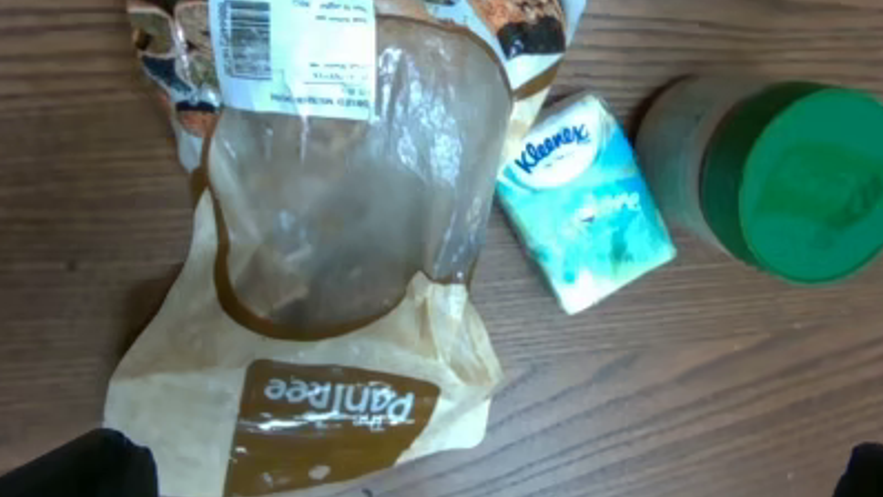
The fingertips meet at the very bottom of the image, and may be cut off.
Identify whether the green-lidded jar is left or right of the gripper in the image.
With respect to the fingers, the green-lidded jar is located on the right.
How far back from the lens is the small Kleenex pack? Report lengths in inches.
The camera sees the small Kleenex pack at a depth of 10.8 inches.
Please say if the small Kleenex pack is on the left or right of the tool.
To reach the small Kleenex pack, the hand has to go right.
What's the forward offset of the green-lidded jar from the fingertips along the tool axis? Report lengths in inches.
Projected onto the approach axis, the distance from the fingertips to the green-lidded jar comes to 5.6 inches.
